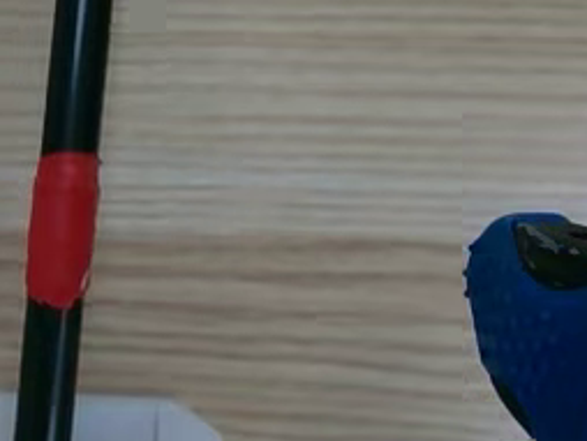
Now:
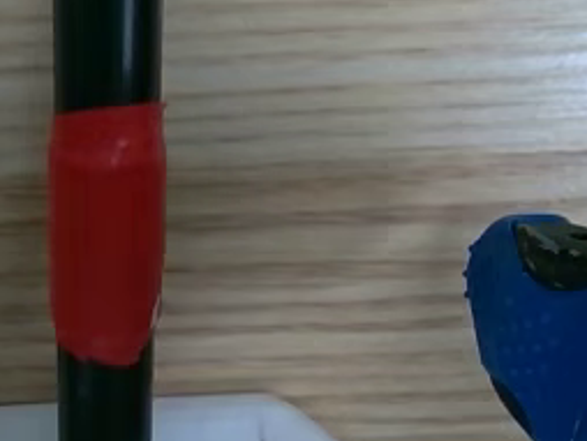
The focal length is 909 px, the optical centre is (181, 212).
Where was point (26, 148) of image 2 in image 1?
[25, 212]
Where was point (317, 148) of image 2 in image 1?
[202, 227]
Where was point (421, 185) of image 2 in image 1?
[268, 257]
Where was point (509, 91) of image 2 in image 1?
[320, 199]
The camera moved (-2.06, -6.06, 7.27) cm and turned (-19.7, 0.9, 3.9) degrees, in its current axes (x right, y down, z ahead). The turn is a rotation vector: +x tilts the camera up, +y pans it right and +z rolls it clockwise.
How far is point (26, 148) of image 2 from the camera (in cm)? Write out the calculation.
Match in image 1: (25, 212)
Lens distortion: small
With the camera's turn undone = (25, 212) rotated by (19.7, -0.9, -3.9) degrees = (-10, -101)
Parallax in y = -101 - 148 = -249 px
Pixels from centre = -101 - 212 = -313 px
Depth = (focal length × move down - pixels from centre × move ahead) / parallax = (909 × (-6.06) - (-313) × 7.27) / (-249) = (-5508.54 - (-2275.51)) / (-249) = -3233.03 / (-249) = 13.0 cm
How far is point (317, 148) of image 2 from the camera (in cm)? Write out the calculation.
Match in image 1: (202, 227)
Lens distortion: small
With the camera's turn undone = (202, 227) rotated by (19.7, -0.9, -3.9) degrees = (178, -97)
Parallax in y = -97 - 148 = -245 px
Pixels from centre = -97 - 212 = -309 px
Depth = (focal length × move down - pixels from centre × move ahead) / parallax = (909 × (-6.06) - (-309) × 7.27) / (-245) = (-5508.54 - (-2246.43)) / (-245) = -3262.11 / (-245) = 13.3 cm
